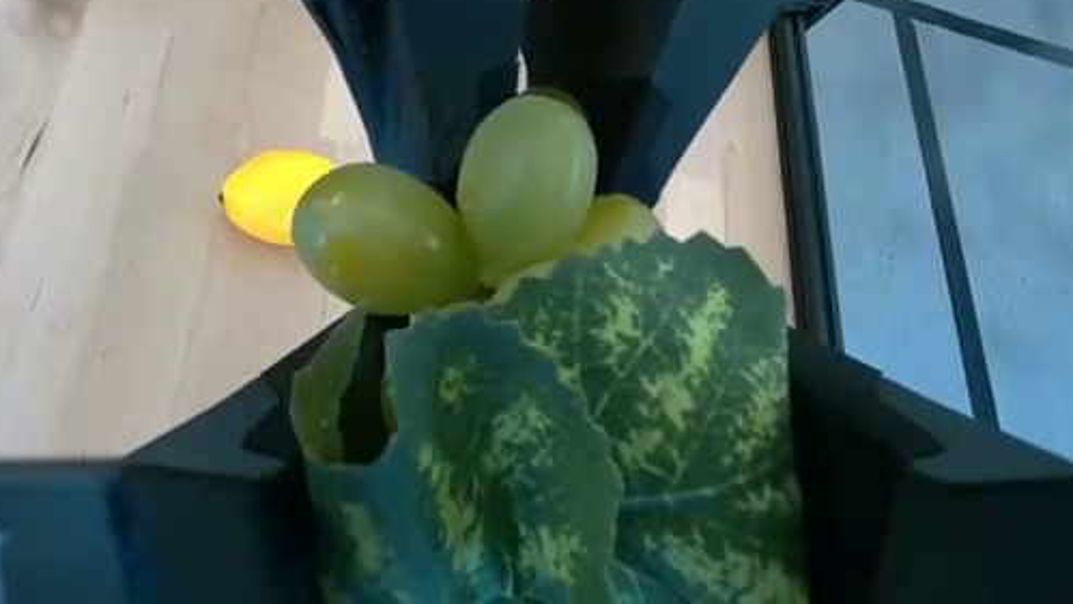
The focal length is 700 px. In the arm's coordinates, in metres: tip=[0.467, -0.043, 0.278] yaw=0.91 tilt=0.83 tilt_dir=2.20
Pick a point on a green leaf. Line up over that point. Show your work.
Green leaf: pixel (575, 392)
Where the gripper would land: (532, 335)
Gap right in the image ≈ -0.011 m (as if seen from straight overhead; perspective puts the point's pixel right of the landing spot)
Gap up in the image ≈ -0.016 m
Image right, in the arm's axes = (cos(yaw), sin(yaw)) = (cos(0.91), sin(0.91)) = (0.614, 0.790)
Image up, in the arm's axes = (-sin(yaw), cos(yaw)) = (-0.790, 0.614)
Move = gap right * image right + gap up * image up = -0.011 * (0.614, 0.790) + (-0.016) * (-0.790, 0.614) = (0.006, -0.019) m
New position = tip + move = (0.467, -0.043) + (0.006, -0.019) = (0.473, -0.062) m
Length of the move = sqrt(0.006^2 + (-0.019)^2) = 0.01992 m
Lined up before moving (within 0.02 m)? 0.01992 < 0.02, so yes
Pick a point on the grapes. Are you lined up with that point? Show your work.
Grapes: pixel (519, 183)
Where the gripper would land: (532, 335)
Gap right in the image ≈ -0.011 m
Gap up in the image ≈ 0.014 m
Image right, in the arm's axes = (cos(yaw), sin(yaw)) = (cos(0.91), sin(0.91)) = (0.614, 0.790)
Image up, in the arm's axes = (-sin(yaw), cos(yaw)) = (-0.790, 0.614)
Move = gap right * image right + gap up * image up = -0.011 * (0.614, 0.790) + 0.014 * (-0.790, 0.614) = (-0.018, 0.000) m
New position = tip + move = (0.467, -0.043) + (-0.018, 0.000) = (0.449, -0.043) m
Length of the move = sqrt((-0.018)^2 + 0.000^2) = 0.018 m
Lined up (within 0.02 m)? 0.018 < 0.02, so yes
